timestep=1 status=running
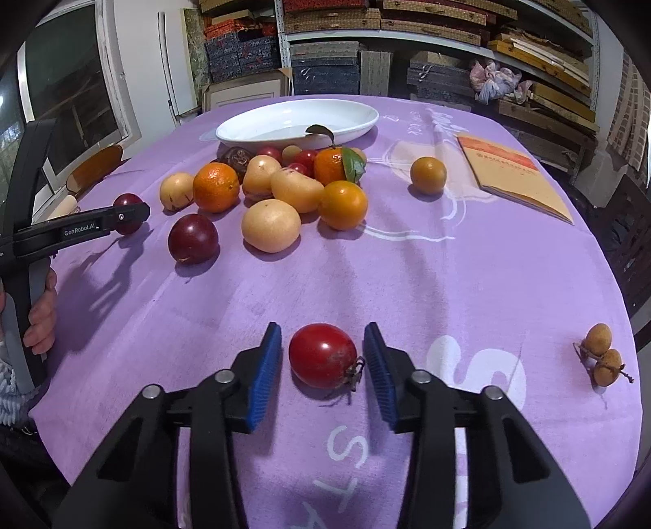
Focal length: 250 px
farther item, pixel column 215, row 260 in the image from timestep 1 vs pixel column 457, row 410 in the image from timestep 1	pixel column 215, row 260 in the image from timestep 1
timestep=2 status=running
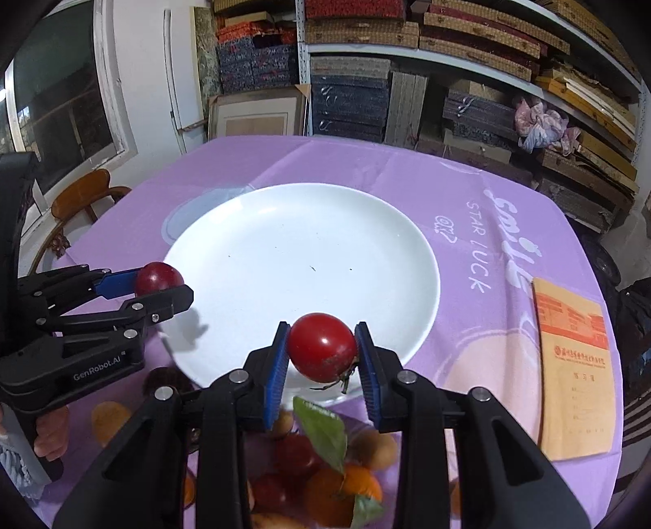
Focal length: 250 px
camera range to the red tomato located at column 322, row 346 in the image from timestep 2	3.9in
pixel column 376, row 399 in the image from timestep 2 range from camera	2.7in
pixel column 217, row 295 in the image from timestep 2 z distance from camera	8.8in
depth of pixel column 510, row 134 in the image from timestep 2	30.4in
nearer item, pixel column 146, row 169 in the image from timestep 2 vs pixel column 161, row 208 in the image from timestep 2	pixel column 161, row 208 in the image from timestep 2
